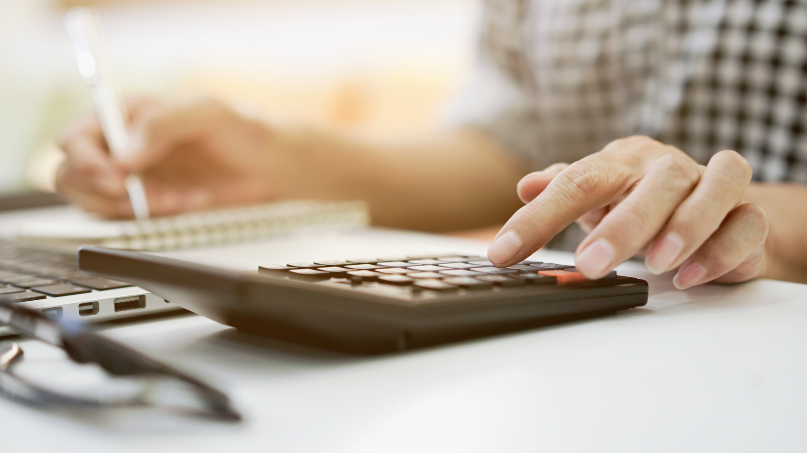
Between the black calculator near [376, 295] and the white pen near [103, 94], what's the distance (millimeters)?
Looks like 365 millimeters.
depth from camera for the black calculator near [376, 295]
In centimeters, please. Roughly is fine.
Approximately 23 centimeters.
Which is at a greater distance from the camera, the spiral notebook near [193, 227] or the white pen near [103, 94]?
It's the white pen.
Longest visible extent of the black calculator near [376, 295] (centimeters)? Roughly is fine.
About 15 centimeters, I think.
